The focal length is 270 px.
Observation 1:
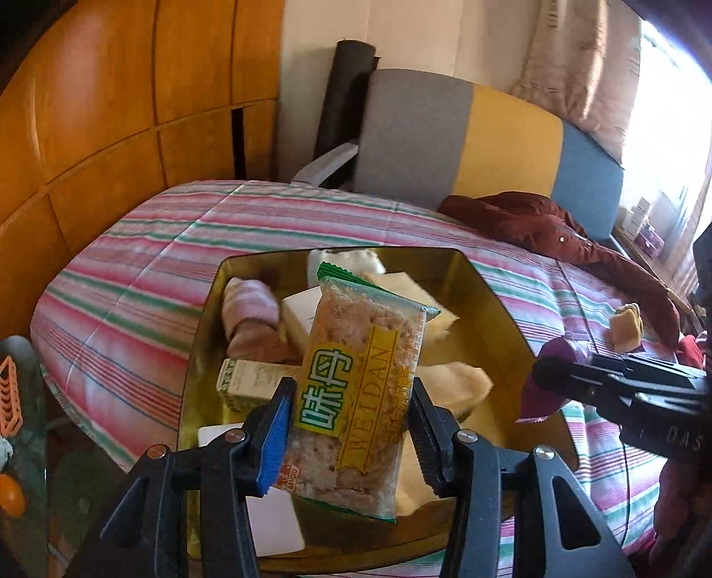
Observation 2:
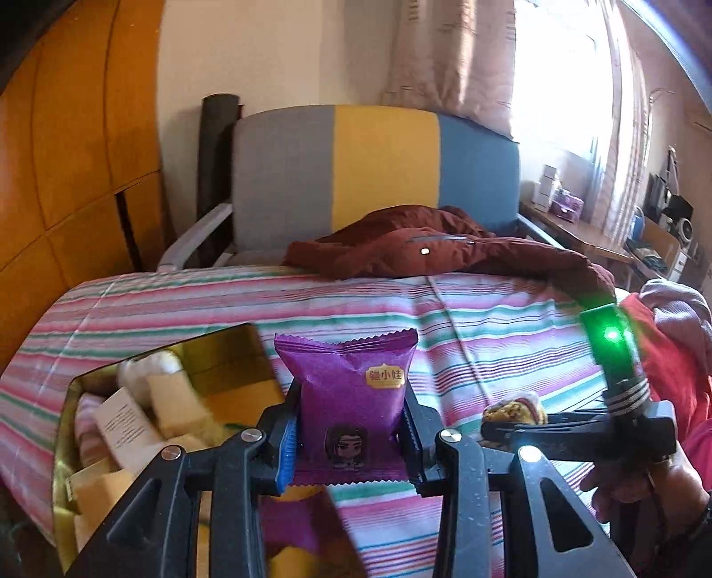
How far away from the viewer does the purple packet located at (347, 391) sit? 3.5 inches.
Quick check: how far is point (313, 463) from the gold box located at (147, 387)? 9.0 inches.
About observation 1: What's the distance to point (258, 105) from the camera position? 35.8 inches.
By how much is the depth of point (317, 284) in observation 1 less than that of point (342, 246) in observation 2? 6.3 inches.
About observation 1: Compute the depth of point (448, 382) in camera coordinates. 7.0 inches.
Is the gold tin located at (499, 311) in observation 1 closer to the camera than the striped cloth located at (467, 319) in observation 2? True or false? True.
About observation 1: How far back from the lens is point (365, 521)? 6.0 inches.
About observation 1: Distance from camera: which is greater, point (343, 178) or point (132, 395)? Point (343, 178).
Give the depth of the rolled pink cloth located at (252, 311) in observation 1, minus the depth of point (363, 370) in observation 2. 5.4 inches.
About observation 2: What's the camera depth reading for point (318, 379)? 3.6 inches.
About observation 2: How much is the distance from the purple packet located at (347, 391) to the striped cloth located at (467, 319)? 13.5 inches.
